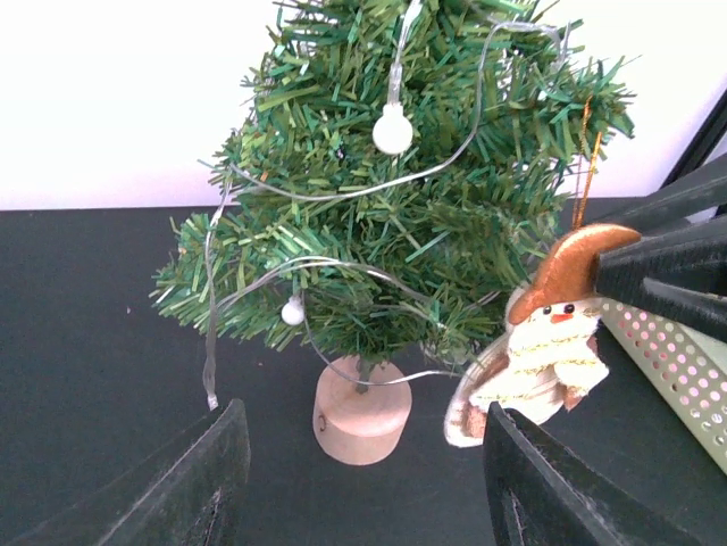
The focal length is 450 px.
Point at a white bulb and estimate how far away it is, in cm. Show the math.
Position in the image: (392, 130)
Opposite edges: (393, 105), (393, 155)
Size in pixels = 155 - 105 = 50 px
Actual size ≈ 1.8 cm
Depth = focal length · actual size / size in pixels = 450 · 1.8 / 50 = 16.2 cm
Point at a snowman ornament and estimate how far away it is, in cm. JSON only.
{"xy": [541, 366], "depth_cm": 18.3}
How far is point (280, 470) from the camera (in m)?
0.366
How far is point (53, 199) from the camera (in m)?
0.588
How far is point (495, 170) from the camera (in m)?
0.191
